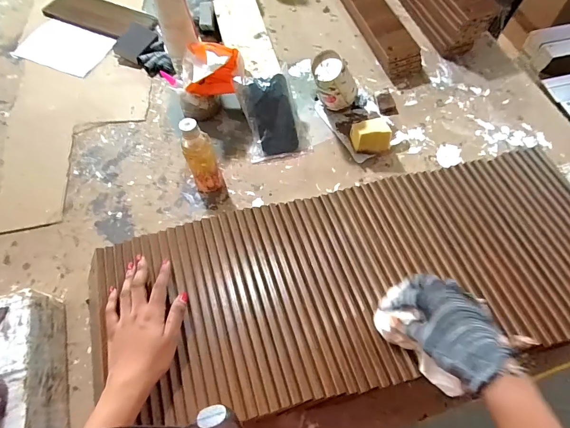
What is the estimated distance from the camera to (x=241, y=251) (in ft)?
1.800

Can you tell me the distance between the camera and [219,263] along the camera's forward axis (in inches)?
21.24

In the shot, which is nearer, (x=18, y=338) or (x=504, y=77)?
(x=18, y=338)

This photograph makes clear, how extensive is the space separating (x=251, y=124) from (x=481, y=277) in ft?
1.693

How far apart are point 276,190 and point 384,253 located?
27.6cm

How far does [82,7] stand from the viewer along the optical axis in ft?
3.460

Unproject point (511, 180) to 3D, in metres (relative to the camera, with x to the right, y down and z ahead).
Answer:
(0.379, -0.056, 0.592)

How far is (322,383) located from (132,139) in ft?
2.135

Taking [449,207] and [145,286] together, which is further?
[449,207]

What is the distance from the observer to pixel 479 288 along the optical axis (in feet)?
1.651

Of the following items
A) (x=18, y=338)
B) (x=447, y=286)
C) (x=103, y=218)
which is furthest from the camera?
(x=103, y=218)

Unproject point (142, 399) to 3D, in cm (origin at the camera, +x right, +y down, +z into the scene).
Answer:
(-16.8, 21.9, 41.7)

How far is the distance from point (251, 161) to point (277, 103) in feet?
0.436

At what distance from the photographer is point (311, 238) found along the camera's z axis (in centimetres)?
55.2

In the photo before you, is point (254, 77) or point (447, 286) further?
point (254, 77)

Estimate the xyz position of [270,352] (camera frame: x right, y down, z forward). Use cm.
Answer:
(-2.0, 18.4, 47.2)

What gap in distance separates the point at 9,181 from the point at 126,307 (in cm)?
46.6

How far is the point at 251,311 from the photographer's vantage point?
50.2 centimetres

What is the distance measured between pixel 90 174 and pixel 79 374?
39.9 centimetres

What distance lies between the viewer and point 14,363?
480mm

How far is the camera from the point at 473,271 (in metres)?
0.521

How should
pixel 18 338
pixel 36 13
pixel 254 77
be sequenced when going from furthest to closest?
pixel 36 13 > pixel 254 77 > pixel 18 338

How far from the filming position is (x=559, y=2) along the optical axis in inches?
72.21
